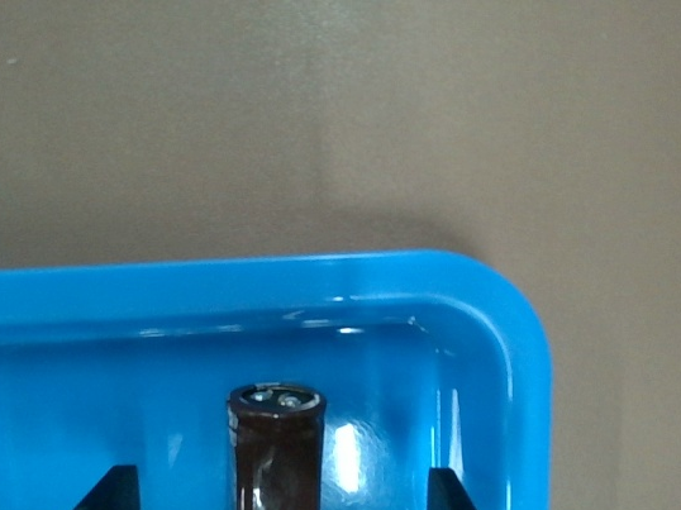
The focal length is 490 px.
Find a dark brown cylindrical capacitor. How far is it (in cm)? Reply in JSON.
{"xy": [275, 418], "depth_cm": 13.5}
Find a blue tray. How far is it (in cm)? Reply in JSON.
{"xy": [49, 376], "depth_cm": 15.5}
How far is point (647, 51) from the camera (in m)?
0.155
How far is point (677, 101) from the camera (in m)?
0.157
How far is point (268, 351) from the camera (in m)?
0.158
